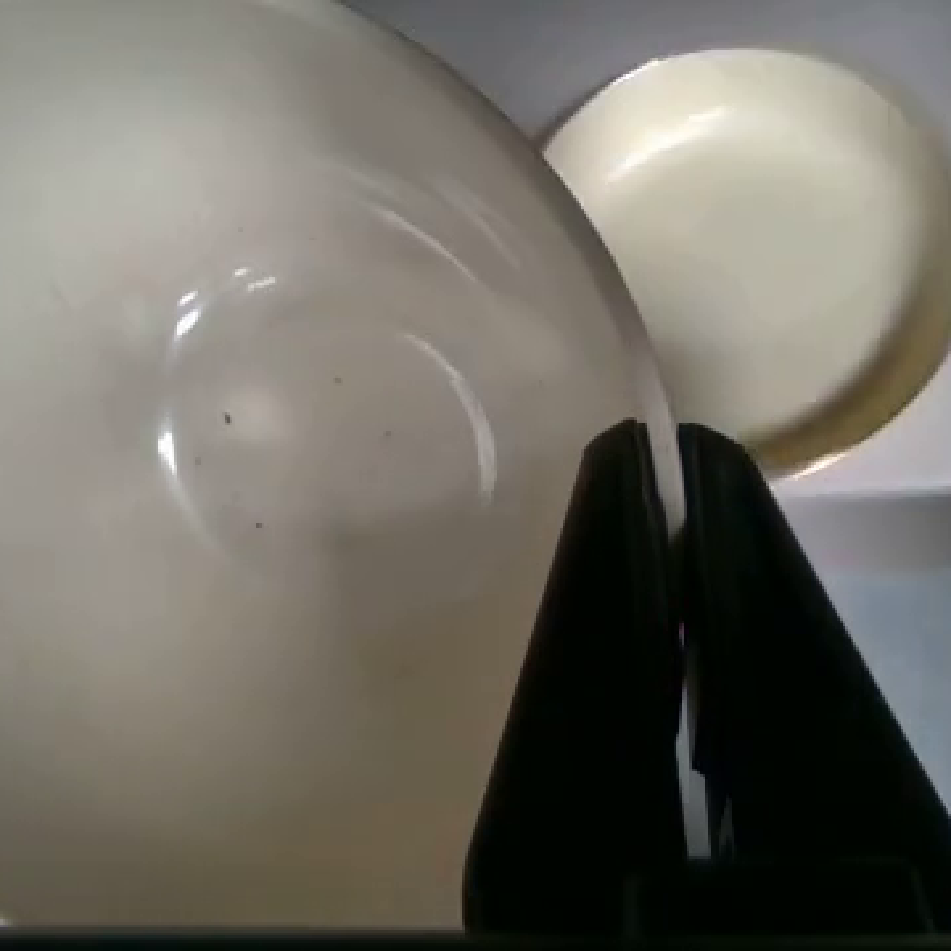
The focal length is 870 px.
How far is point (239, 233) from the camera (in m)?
0.160
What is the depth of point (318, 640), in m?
0.180
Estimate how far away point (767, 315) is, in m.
0.265
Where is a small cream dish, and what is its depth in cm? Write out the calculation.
Pixel: (777, 252)
Edge pixels: (697, 54), (886, 423)
Apparent size = √((886 − 697)² + (423 − 54)²) = 415 px
Actual size ≈ 13.0 cm
Distance from the camera = focal length × actual size ÷ apparent size = 870 × 13.0 ÷ 415 = 27.3 cm
